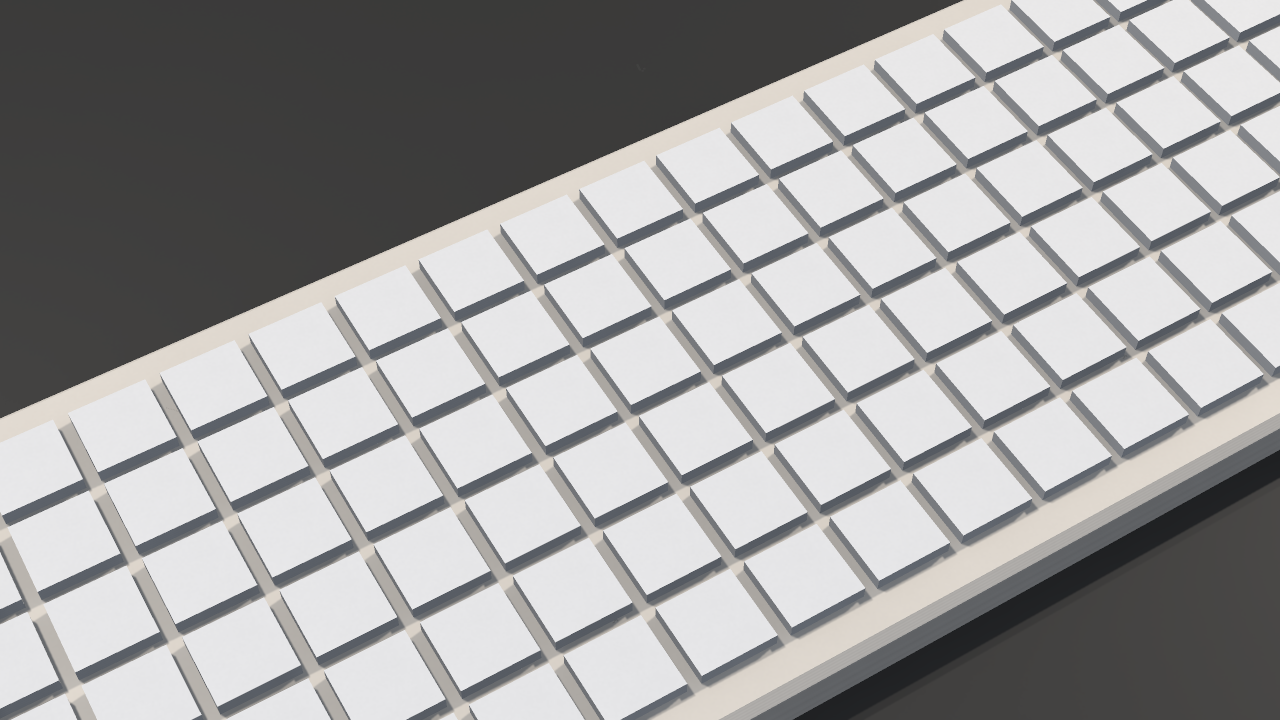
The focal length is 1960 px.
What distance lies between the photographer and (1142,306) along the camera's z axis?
0.395 m

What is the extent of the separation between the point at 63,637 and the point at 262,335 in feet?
0.241

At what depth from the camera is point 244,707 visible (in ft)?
1.132

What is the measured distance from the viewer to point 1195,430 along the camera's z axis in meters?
0.380

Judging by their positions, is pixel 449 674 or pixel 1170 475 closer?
pixel 449 674

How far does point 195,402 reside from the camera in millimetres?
381

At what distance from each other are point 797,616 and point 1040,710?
0.049 metres

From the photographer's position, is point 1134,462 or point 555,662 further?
point 1134,462

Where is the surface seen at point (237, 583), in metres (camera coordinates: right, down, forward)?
(-0.073, 0.041, 0.357)

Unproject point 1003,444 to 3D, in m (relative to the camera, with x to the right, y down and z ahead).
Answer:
(0.070, 0.016, 0.375)

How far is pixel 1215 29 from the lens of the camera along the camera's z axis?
1.453 ft

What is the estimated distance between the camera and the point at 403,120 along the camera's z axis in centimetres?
44.9

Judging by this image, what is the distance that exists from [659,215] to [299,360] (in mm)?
81

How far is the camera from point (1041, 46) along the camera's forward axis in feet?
1.443

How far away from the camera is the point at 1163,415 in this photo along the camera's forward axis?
14.92 inches

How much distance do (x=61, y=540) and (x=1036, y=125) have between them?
22.0 centimetres

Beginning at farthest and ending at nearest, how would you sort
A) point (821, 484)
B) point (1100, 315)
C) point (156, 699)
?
point (1100, 315)
point (821, 484)
point (156, 699)
